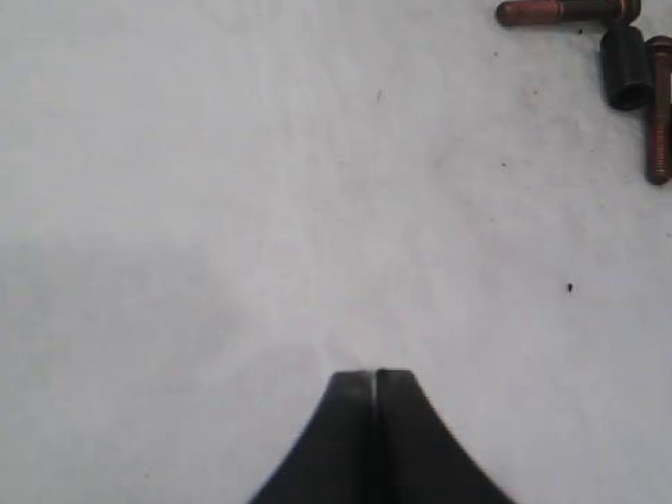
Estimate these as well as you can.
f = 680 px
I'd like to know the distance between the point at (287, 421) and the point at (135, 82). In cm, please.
10.3 centimeters
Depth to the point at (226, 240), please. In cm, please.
18.7 centimeters
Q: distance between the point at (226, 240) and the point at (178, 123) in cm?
3.8 centimeters
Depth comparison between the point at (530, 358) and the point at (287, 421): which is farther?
the point at (530, 358)
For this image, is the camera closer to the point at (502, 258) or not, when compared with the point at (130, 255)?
no
